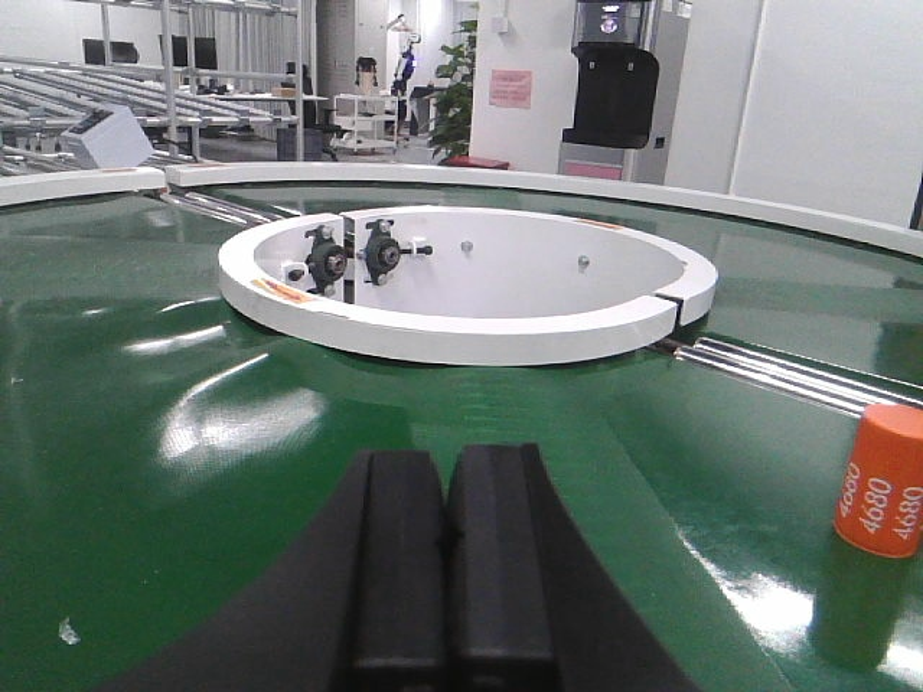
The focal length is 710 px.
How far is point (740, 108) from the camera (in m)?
3.258
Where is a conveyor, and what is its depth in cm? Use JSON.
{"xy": [173, 476], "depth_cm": 43.1}
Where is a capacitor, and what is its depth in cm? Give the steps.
Pixel: (880, 482)
Edges: (878, 402), (878, 555)
Span in the image = 555 − 402 = 153 px
Physical span ≈ 8.5 cm
Distance = focal length × physical span ÷ span in the image = 710 × 8.5 ÷ 153 = 39.4 cm
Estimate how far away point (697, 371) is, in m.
0.649
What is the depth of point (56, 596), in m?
0.330
